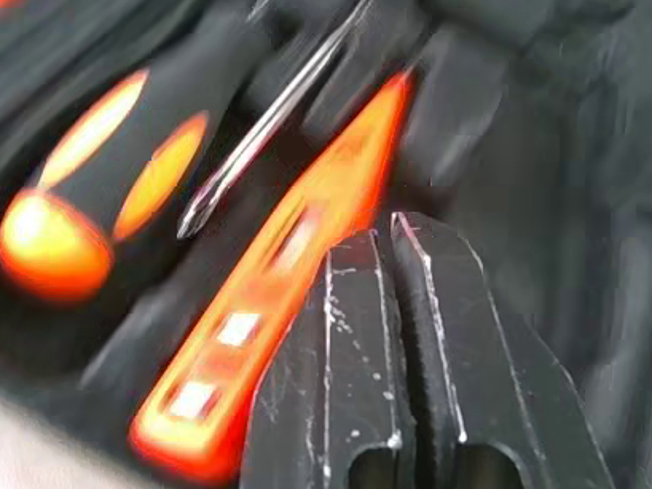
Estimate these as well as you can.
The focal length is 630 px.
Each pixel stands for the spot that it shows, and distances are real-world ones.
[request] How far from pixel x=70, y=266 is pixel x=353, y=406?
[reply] That's roughly 7.1 centimetres.
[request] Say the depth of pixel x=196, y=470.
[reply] Estimated at 9.5 centimetres.
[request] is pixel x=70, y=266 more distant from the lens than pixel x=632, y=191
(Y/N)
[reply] N.
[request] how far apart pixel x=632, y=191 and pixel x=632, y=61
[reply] Estimated: 5.4 centimetres.
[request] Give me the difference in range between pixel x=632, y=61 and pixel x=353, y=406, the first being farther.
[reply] Approximately 11.9 centimetres.
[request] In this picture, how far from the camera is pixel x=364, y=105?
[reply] Close to 14.6 centimetres.
